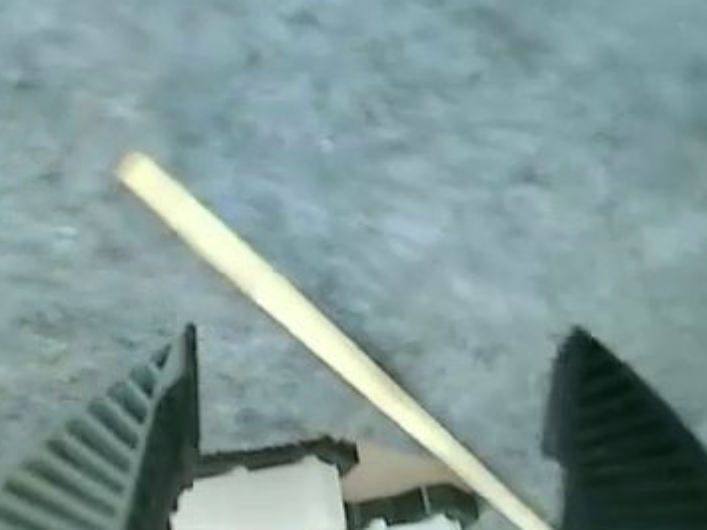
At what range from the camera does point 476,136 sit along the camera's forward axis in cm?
12.8

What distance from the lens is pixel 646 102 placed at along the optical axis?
12.7 cm

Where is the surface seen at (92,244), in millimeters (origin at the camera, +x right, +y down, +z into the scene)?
(-40, -3, 137)

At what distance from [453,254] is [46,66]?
0.072 metres

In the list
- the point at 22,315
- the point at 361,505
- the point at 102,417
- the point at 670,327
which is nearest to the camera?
the point at 102,417

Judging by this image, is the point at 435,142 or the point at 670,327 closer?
the point at 435,142

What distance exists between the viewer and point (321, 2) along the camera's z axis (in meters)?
0.106

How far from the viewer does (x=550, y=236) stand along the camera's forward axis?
0.491 ft

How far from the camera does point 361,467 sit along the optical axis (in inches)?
8.55

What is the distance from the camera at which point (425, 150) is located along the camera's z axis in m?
0.129

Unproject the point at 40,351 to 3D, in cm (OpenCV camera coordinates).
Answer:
(-5.6, 1.6, 15.9)

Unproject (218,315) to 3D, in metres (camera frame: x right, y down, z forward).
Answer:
(-0.024, 0.009, 0.156)

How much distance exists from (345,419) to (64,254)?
0.255 ft

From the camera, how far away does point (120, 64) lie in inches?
4.34

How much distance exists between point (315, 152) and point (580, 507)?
59mm

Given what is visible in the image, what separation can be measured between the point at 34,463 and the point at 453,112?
0.070 m

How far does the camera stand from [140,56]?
10.9 centimetres

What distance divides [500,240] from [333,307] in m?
0.031

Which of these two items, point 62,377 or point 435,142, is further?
point 62,377

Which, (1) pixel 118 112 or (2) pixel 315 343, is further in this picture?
(2) pixel 315 343

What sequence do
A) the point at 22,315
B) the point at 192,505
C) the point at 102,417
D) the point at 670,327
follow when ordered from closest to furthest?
the point at 102,417
the point at 22,315
the point at 670,327
the point at 192,505

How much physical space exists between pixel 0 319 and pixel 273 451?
74 millimetres

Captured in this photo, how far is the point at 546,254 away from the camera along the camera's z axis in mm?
154
